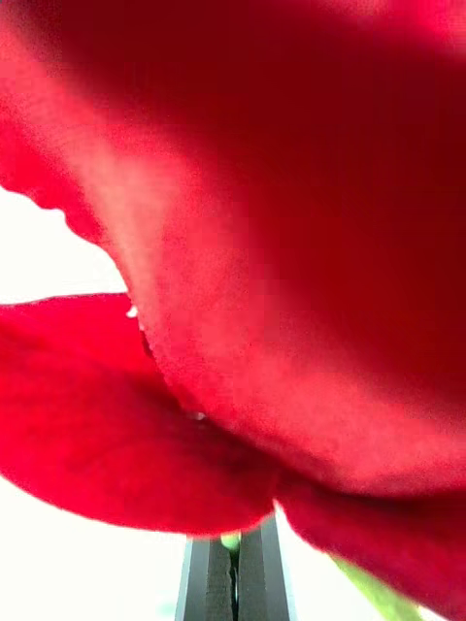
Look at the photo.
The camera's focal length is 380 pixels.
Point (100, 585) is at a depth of 10.5in.
